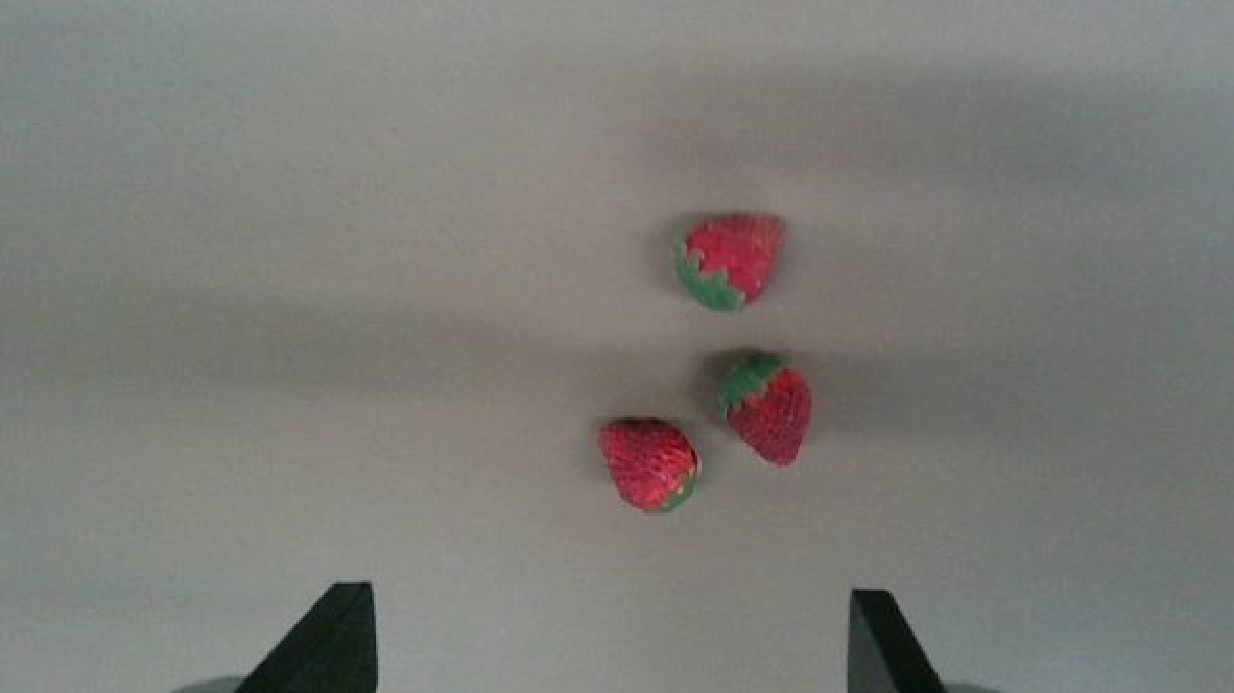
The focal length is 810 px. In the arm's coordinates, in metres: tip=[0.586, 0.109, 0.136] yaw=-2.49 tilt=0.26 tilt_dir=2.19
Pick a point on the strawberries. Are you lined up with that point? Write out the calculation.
Strawberries: pixel (769, 408)
Where the gripper would land: (641, 339)
Offset right in the picture ~ 0.043 m
Offset up in the picture ~ -0.014 m
Picture right, in the arm's axes = (cos(yaw), sin(yaw)) = (cos(-2.49), sin(-2.49)) = (-0.795, -0.606)
Picture up, in the arm's axes = (-sin(yaw), cos(yaw)) = (0.606, -0.795)
Move = offset right * picture right + offset up * picture up = 0.043 * (-0.795, -0.606) + (-0.014) * (0.606, -0.795) = (-0.043, -0.015) m
Target = tip + move = (0.586, 0.109) + (-0.043, -0.015) = (0.543, 0.094) m
Length of the move = sqrt((-0.043)**2 + (-0.015)**2) = 0.046 m
Lined up (within 0.02 m)? 0.046 >= 0.02, so no
